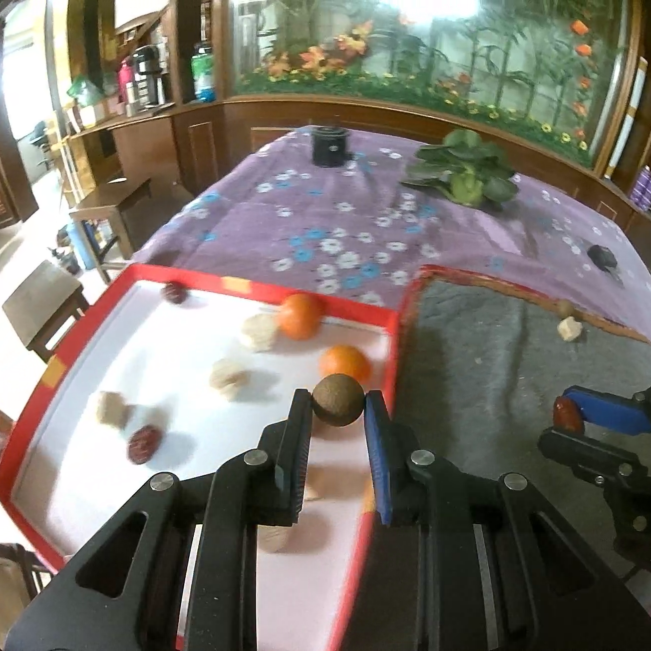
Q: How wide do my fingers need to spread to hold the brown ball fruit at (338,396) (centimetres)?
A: 2.0 centimetres
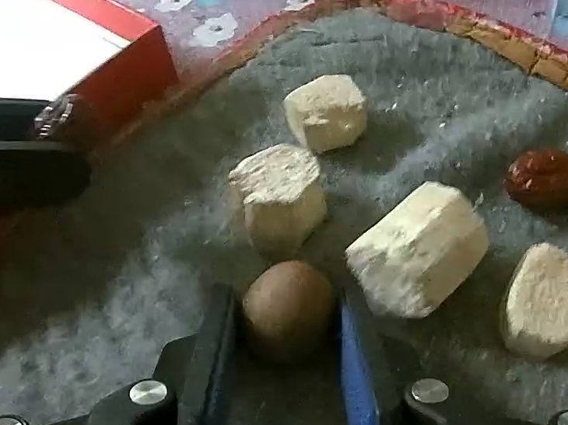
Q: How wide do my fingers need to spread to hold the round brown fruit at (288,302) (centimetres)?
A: 2.5 centimetres
